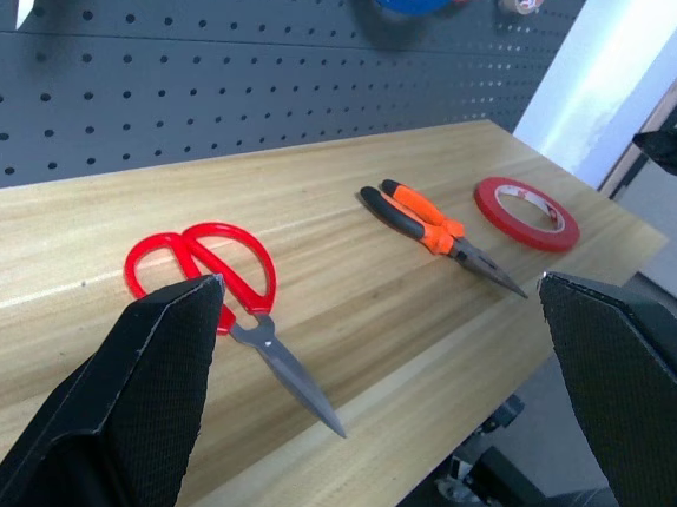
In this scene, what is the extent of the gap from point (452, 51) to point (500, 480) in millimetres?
710

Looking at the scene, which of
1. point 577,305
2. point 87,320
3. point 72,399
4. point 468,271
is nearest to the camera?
point 72,399

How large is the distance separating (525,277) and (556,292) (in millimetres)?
331

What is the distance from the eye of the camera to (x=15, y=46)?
0.876 ft

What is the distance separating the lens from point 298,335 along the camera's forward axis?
28.8 centimetres

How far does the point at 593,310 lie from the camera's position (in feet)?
0.272

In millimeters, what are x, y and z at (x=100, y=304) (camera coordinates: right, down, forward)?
(-136, 29, 263)

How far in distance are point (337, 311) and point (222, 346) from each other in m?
0.082

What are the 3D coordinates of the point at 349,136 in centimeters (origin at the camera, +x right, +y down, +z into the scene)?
(1.2, -13.0, 51.4)

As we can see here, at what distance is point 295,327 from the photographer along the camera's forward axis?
0.960ft

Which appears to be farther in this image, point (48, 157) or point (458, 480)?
point (458, 480)

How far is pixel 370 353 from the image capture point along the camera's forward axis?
0.960 ft

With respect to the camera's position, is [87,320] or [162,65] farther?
[162,65]

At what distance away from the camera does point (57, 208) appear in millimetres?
309

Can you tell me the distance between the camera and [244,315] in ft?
0.943

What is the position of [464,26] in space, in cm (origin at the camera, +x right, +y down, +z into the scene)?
(14.5, -26.3, 53.2)

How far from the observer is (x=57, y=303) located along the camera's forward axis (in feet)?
0.839

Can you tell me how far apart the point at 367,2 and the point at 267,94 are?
12.2cm

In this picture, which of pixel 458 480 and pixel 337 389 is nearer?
pixel 337 389

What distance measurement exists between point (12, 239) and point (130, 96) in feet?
0.421

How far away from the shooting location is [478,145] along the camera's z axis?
603 mm

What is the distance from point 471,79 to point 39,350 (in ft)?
1.905

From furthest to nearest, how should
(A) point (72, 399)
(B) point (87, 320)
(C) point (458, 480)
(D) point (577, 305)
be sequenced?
(C) point (458, 480), (B) point (87, 320), (D) point (577, 305), (A) point (72, 399)
